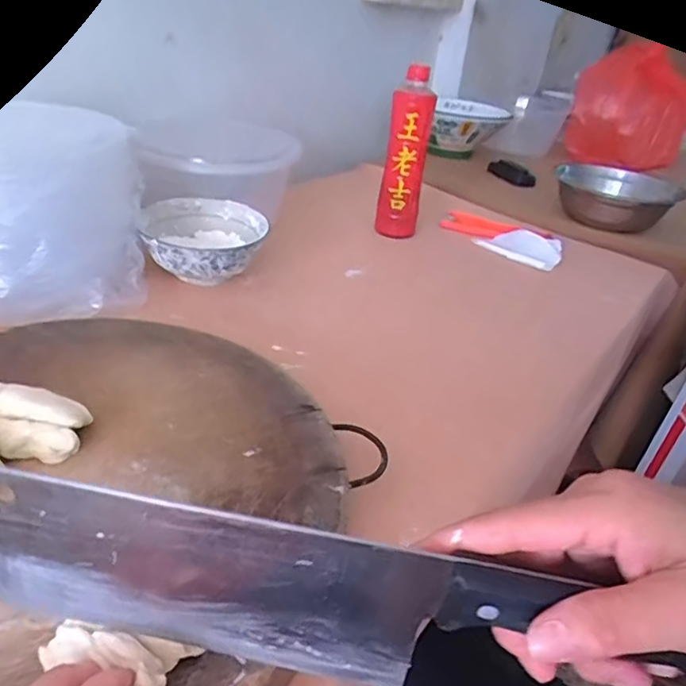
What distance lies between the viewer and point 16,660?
25.2cm

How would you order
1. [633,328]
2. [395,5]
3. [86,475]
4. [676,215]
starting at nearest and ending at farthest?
[86,475] < [633,328] < [676,215] < [395,5]

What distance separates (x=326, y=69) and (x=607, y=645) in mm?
1111

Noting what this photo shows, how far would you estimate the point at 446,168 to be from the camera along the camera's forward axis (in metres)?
1.088

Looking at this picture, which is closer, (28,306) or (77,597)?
(77,597)

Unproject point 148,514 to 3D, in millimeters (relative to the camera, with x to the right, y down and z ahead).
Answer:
(-72, 63, 211)

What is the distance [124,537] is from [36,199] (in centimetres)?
39.0

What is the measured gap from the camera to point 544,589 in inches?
7.98

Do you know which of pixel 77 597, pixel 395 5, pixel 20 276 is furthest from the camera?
pixel 395 5

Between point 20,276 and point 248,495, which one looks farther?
point 20,276

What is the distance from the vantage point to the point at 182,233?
2.267 feet

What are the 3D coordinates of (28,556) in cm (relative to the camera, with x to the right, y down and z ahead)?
(-12.6, 8.6, 22.9)

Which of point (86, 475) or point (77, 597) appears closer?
point (77, 597)

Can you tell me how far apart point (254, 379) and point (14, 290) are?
9.66 inches

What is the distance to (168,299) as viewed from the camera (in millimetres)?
601

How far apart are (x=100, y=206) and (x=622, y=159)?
121.2cm

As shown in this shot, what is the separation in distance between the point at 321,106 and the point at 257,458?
994 mm

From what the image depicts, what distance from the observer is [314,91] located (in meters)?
1.161

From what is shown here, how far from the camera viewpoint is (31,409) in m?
0.350

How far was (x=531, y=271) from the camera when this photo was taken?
2.684 ft

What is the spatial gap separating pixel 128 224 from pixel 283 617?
1.552 ft

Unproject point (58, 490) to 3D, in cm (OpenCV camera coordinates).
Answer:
(-10.6, 5.5, 21.1)

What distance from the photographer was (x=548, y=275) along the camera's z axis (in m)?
0.802
